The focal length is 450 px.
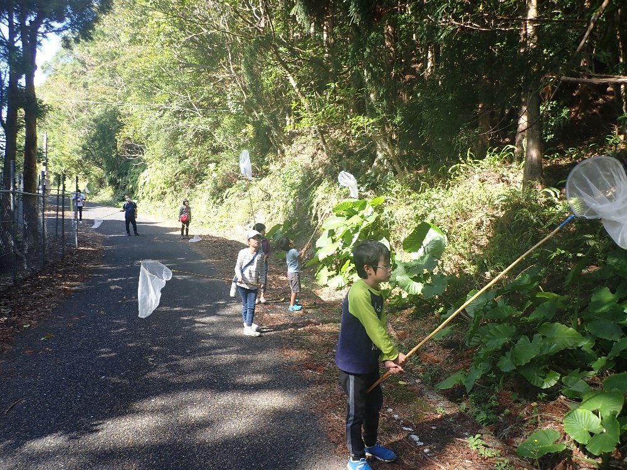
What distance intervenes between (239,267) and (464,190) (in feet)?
13.1

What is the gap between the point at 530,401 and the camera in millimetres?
4145

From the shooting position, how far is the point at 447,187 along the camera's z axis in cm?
845

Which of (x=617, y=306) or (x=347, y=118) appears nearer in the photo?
(x=617, y=306)

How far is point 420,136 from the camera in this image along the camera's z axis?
350 inches

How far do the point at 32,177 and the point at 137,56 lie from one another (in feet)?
45.5

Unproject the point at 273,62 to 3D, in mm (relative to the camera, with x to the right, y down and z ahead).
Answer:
(-1181, -5107, 13422)

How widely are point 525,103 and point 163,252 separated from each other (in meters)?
10.4

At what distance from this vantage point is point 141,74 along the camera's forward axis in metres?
24.8

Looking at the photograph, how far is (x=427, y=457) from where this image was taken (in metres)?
3.42

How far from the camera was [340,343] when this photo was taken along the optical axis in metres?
3.31

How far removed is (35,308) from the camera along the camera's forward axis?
7.30m

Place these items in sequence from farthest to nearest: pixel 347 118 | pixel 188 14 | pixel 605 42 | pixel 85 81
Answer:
pixel 85 81, pixel 188 14, pixel 347 118, pixel 605 42

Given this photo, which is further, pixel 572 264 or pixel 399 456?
pixel 572 264

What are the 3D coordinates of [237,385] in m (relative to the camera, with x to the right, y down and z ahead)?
(-0.79, 1.55, 4.68)

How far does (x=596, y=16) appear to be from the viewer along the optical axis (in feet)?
15.3

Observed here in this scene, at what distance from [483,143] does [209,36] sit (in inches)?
491

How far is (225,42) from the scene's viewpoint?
1706 cm

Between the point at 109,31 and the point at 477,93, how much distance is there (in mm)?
29908

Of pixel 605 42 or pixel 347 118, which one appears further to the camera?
pixel 347 118

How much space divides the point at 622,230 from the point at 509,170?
203 inches

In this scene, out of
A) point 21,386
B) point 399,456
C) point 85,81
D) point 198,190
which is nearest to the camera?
point 399,456

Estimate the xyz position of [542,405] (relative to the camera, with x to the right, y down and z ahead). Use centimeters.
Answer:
(204, 152, 403)
